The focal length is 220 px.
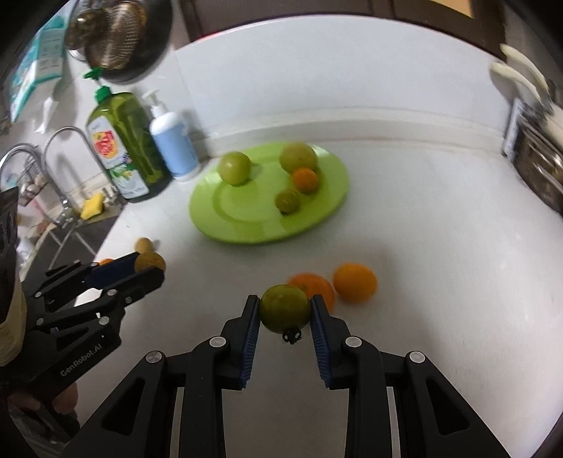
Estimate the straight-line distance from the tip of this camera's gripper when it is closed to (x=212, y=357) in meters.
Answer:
0.07

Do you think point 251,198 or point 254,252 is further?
point 251,198

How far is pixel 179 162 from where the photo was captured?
33.9 cm

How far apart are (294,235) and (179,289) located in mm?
144

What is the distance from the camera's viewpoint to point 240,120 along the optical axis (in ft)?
1.21

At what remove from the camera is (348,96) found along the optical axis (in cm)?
31.7

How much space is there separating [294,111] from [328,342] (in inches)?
15.44

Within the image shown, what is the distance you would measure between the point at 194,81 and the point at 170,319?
1.296ft

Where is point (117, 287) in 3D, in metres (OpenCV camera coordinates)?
(-0.112, 0.031, 0.112)

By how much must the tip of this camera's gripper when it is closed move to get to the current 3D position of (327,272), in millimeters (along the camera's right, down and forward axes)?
(40, -7, 75)

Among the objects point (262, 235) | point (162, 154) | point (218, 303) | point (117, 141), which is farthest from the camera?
point (162, 154)

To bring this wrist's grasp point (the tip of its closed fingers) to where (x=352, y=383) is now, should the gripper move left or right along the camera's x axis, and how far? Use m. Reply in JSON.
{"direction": "right", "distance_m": 0.023}

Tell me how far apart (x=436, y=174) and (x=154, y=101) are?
1.582 feet

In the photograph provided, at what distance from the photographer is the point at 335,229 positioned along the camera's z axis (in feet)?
0.78

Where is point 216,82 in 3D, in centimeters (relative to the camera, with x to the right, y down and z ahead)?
(-12.4, -29.1, 30.3)

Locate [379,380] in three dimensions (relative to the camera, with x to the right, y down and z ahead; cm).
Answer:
(3.1, 4.5, 5.5)

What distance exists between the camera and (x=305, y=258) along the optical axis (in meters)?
0.22

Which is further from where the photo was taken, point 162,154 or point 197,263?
point 162,154

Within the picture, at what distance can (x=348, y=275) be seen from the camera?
0.17 meters

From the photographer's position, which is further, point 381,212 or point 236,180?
point 236,180

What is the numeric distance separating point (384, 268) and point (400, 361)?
13.9 centimetres

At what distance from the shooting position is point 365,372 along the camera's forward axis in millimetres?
59

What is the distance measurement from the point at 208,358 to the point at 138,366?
0.093 feet

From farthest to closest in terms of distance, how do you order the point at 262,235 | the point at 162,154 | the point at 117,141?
1. the point at 162,154
2. the point at 117,141
3. the point at 262,235

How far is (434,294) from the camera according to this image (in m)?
0.17

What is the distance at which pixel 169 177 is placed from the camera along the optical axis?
15.00 inches

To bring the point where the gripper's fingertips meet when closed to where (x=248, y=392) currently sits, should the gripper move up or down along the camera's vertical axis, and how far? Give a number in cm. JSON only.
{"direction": "down", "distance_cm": 8.5}
